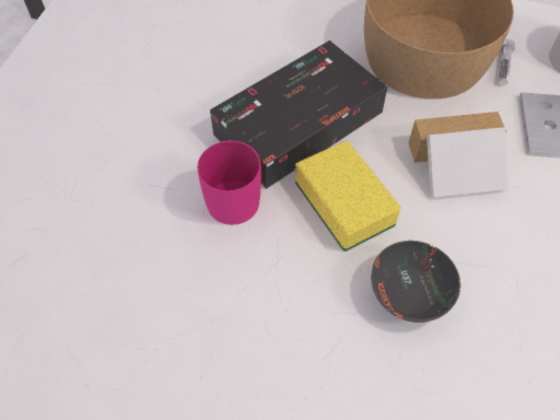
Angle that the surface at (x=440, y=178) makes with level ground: 41 deg
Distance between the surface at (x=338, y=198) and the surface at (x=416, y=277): 117 millimetres
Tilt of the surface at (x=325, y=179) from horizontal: 0 deg
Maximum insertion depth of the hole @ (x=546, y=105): 3 millimetres
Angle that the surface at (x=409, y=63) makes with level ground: 87 deg
